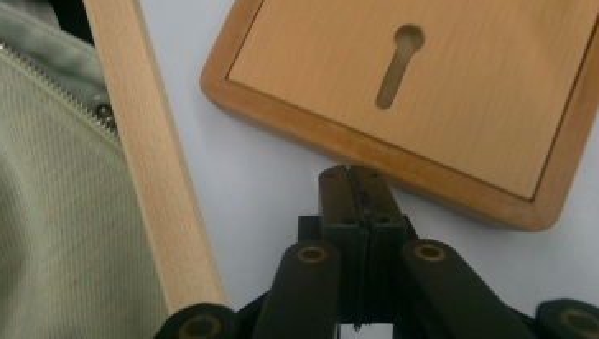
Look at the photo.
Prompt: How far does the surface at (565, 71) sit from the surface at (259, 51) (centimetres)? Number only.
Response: 11.7

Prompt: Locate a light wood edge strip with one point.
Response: (145, 143)

